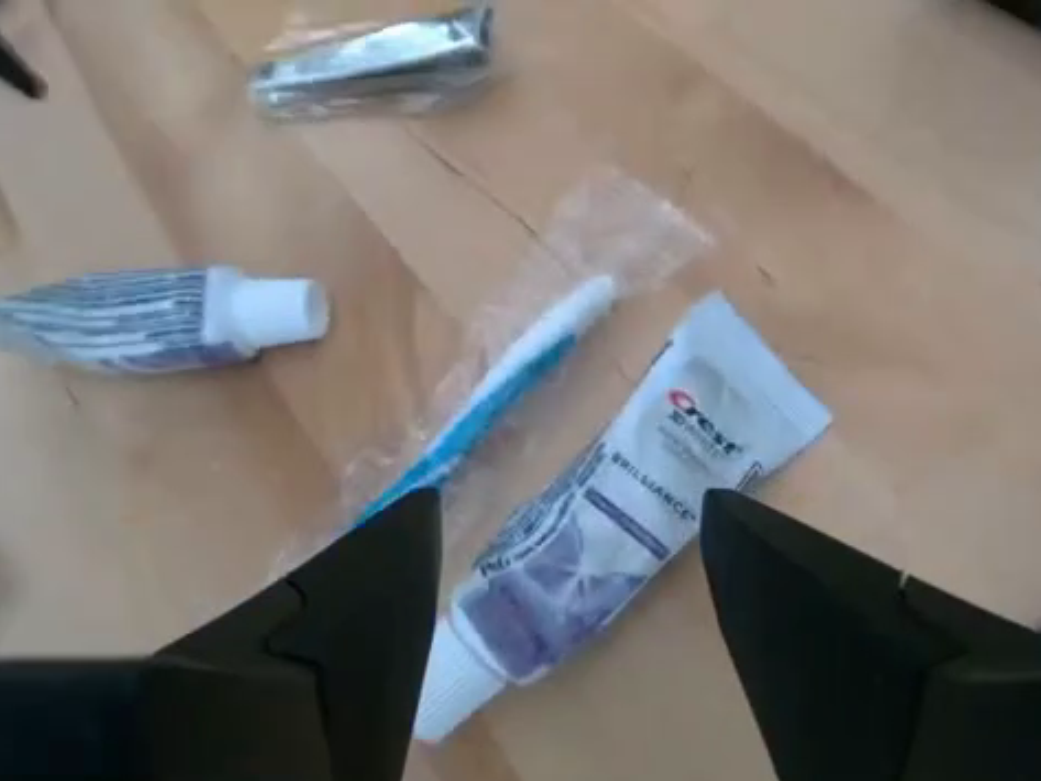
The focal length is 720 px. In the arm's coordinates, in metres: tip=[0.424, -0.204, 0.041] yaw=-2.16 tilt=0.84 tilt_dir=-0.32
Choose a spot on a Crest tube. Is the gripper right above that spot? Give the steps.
Crest tube: pixel (628, 507)
Where the gripper would land: (602, 558)
Offset right in the image: about 0.005 m
Offset up in the image: about 0.009 m
Image right, in the arm's axes = (cos(yaw), sin(yaw)) = (cos(-2.16), sin(-2.16)) = (-0.556, -0.831)
Image up, in the arm's axes = (-sin(yaw), cos(yaw)) = (0.831, -0.556)
Move = offset right * image right + offset up * image up = 0.005 * (-0.556, -0.831) + 0.009 * (0.831, -0.556) = (0.005, -0.009) m
Goal = tip + move = (0.424, -0.204) + (0.005, -0.009) = (0.429, -0.213) m
Length of the move = sqrt(0.005^2 + (-0.009)^2) = 0.010 m
Lined up (within 0.02 m)? 0.010 < 0.02, so yes
